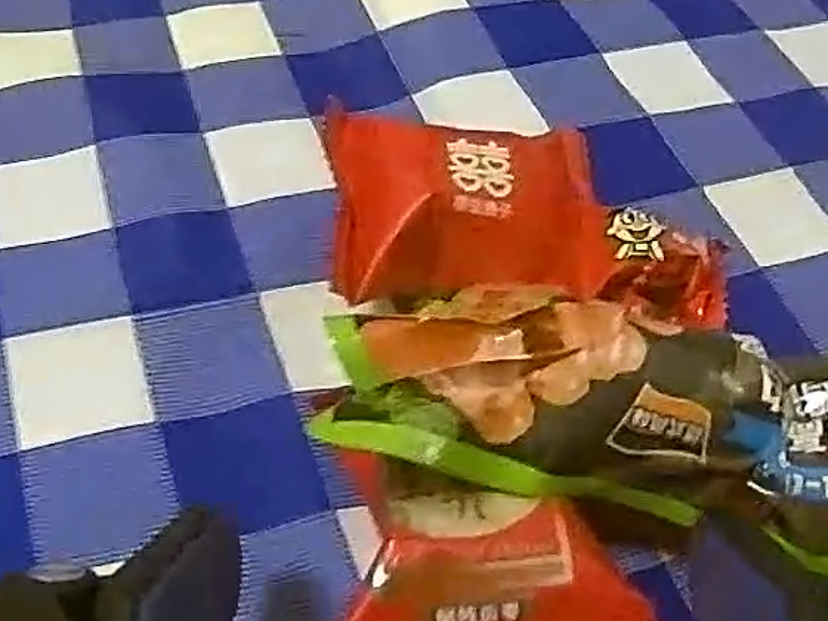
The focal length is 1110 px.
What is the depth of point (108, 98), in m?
0.271
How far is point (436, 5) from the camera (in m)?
0.309
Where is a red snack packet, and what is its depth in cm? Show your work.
Location: (485, 596)
Edge pixels: (366, 579), (650, 606)
Apparent span = sqrt((650 - 366)^2 + (606 - 579)^2) = 285 px
Physical span: about 4.5 cm
Depth = focal length * physical span / apparent span = 1110 * 4.5 / 285 = 17.5 cm
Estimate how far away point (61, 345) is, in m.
0.215
